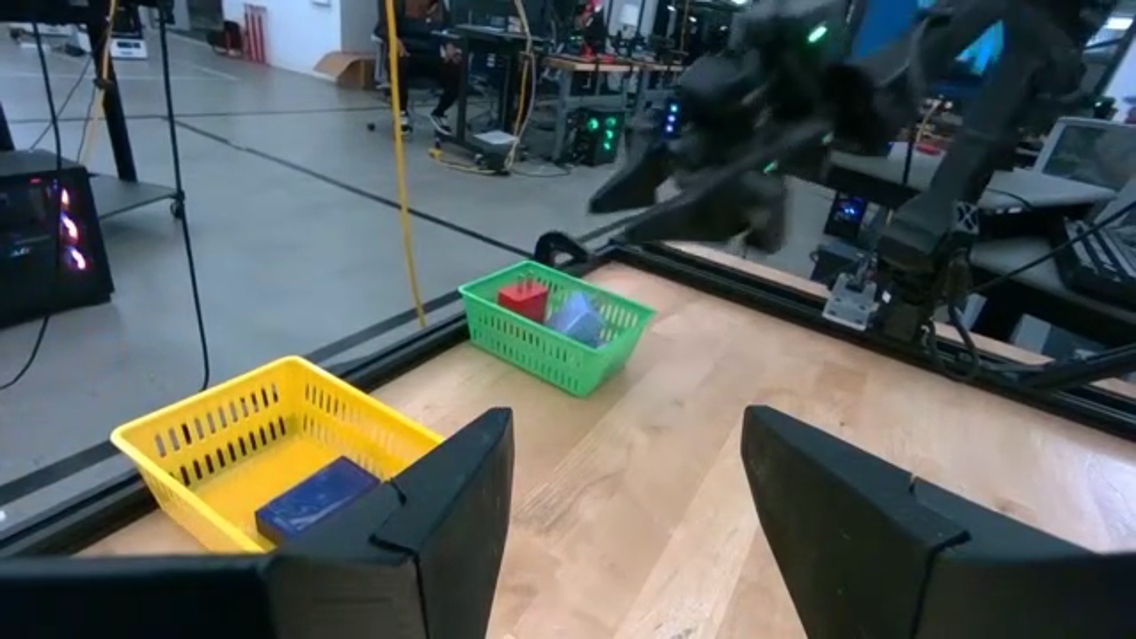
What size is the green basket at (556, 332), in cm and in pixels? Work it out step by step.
True size ~ 16.0 cm
Edge pixels: (472, 282), (628, 360)
Size in the image = sqrt((628 - 472)**2 + (360 - 282)**2) = 174 px
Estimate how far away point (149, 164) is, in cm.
323.5
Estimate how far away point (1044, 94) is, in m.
0.54
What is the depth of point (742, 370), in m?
0.59
